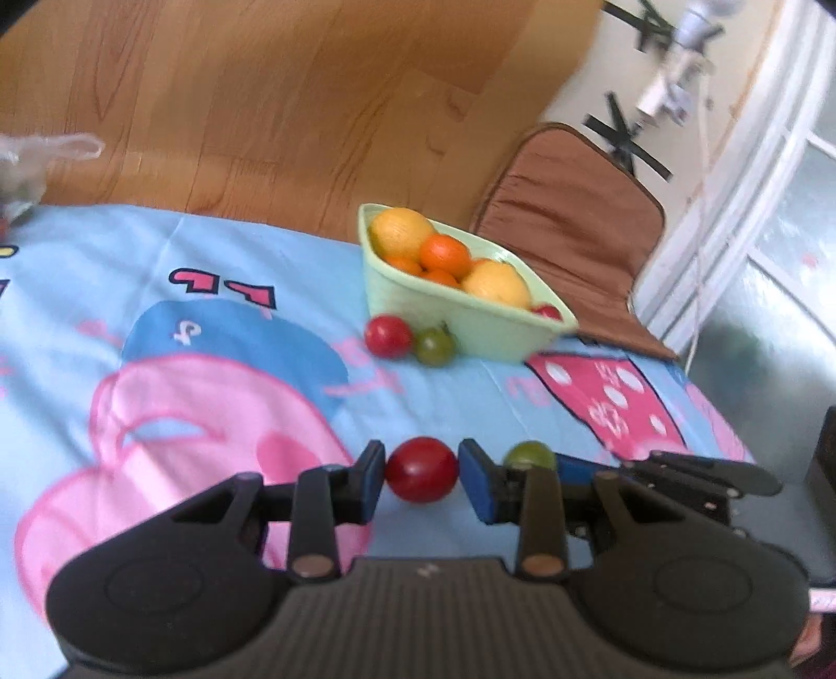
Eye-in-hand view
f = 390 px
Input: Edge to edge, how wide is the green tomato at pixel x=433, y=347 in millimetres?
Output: 26 mm.
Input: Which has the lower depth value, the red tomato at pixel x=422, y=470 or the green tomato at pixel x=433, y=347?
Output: The red tomato.
